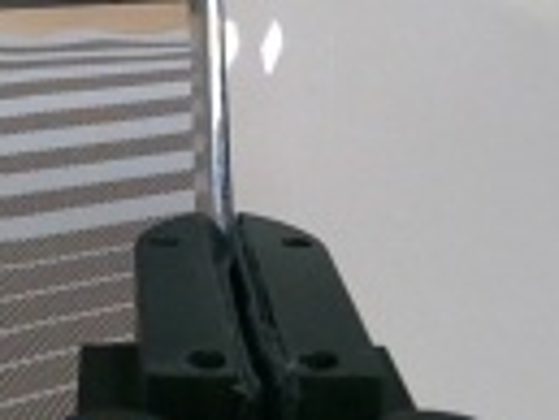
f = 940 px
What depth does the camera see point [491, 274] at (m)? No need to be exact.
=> Roughly 0.18 metres from the viewpoint.
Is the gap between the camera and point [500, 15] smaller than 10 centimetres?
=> No.
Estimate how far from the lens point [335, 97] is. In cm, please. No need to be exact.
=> 18 centimetres or so.
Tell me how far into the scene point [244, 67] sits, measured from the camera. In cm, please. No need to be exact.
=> About 17 centimetres from the camera.
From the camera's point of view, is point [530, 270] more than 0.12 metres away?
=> Yes.
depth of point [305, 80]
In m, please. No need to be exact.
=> I'd estimate 0.18 metres.
